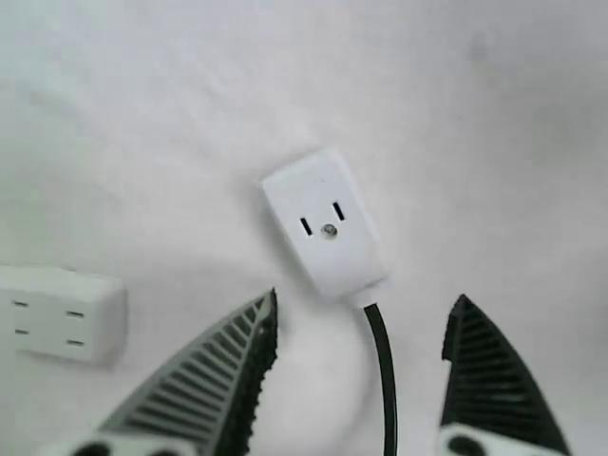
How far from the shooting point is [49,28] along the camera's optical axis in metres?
0.155

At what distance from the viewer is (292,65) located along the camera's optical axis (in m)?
0.149

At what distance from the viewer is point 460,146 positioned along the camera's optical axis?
15.1cm

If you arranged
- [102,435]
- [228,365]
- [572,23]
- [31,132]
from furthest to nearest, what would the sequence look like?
[31,132] → [572,23] → [228,365] → [102,435]

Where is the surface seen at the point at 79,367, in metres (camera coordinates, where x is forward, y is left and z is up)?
(0.184, 0.096, -0.059)

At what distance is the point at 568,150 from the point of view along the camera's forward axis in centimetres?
14.8

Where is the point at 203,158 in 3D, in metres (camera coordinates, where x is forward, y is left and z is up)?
(0.160, 0.037, 0.026)

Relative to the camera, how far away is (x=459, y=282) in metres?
0.161

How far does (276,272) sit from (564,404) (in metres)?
0.124

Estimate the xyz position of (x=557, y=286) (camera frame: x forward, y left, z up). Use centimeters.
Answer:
(15.8, -9.3, -2.1)

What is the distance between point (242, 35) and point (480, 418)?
0.440 feet

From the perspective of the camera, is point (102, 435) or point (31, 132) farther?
point (31, 132)

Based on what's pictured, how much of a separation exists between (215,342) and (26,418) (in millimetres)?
149

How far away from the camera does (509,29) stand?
0.141 metres

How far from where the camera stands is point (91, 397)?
0.186 meters

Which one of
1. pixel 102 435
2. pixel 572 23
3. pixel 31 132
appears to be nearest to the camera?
pixel 102 435

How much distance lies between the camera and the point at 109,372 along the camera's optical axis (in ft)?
0.599

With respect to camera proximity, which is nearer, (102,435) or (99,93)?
(102,435)

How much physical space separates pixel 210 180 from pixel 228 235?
0.022 metres

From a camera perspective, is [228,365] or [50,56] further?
[50,56]

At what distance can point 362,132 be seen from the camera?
152mm

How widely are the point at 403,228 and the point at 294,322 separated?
56 mm
